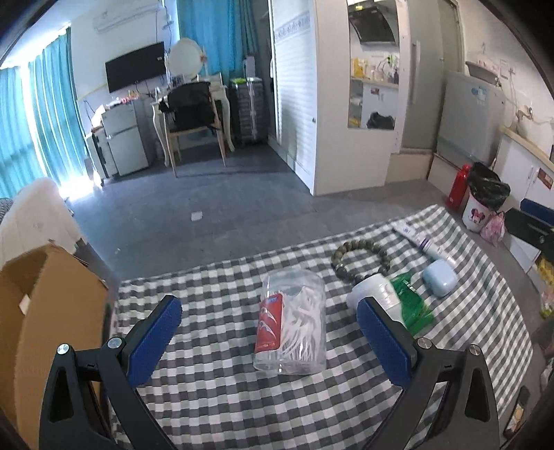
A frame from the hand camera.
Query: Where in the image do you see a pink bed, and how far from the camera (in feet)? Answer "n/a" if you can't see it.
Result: n/a
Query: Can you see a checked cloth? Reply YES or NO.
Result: YES
